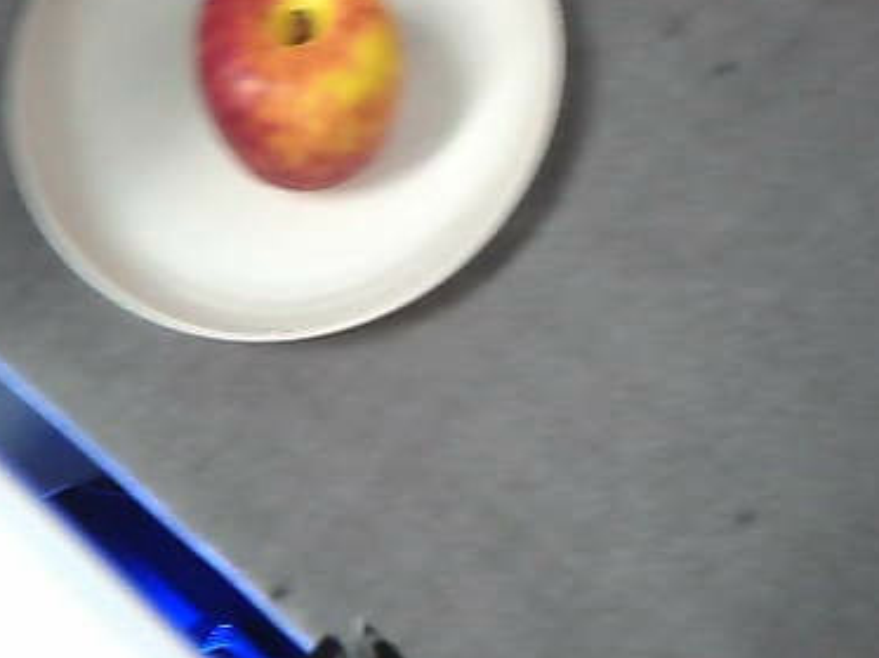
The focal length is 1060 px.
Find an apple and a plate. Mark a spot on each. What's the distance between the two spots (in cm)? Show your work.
Apple: at (295, 45), depth ≈ 34.1 cm
Plate: at (135, 185), depth ≈ 39.8 cm
Gap across the image ≈ 7.0 cm
Depth gap = 39.8 − 34.1 = 5.7 cm
Straight-line distance = √(gap across the image² + depth gap²) = √(7.0² + 5.7²) = 9.0 cm
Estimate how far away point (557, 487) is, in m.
0.371
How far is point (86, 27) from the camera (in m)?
0.405
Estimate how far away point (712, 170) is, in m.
0.384
